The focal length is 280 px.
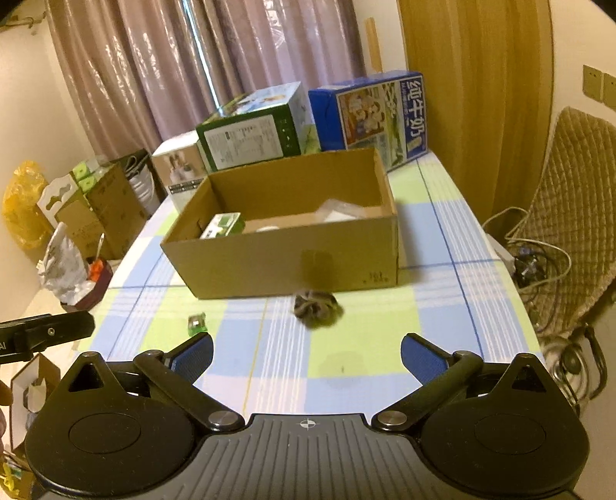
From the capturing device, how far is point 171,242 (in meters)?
0.384

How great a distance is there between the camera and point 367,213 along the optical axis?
1.787 feet

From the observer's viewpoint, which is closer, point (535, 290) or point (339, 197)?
point (339, 197)

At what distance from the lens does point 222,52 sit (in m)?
1.139

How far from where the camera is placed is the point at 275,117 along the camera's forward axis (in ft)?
1.615

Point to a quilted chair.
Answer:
(570, 200)

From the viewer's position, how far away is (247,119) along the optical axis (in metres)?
0.497

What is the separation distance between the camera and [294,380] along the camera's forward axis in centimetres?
33.9

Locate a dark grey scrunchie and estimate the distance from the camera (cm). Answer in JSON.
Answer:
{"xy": [318, 304], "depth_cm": 37.2}

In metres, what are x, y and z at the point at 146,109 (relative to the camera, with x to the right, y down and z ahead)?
(-0.959, -0.931, 1.327)

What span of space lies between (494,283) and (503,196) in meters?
0.648

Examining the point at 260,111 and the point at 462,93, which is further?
the point at 462,93

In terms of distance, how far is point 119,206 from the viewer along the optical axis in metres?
1.220

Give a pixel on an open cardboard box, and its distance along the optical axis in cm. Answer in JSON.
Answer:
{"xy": [285, 265], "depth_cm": 39.5}

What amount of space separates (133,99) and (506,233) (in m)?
1.997

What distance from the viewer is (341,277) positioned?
404mm

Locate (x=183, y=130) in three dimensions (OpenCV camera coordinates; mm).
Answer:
(-750, -820, 1487)

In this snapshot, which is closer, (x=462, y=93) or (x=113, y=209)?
(x=462, y=93)

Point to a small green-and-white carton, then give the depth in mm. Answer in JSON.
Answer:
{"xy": [223, 225], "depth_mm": 493}

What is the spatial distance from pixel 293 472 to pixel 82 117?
2256 millimetres

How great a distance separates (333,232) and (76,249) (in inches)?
50.05

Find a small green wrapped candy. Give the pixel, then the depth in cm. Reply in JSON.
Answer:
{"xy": [197, 324], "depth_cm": 42.2}
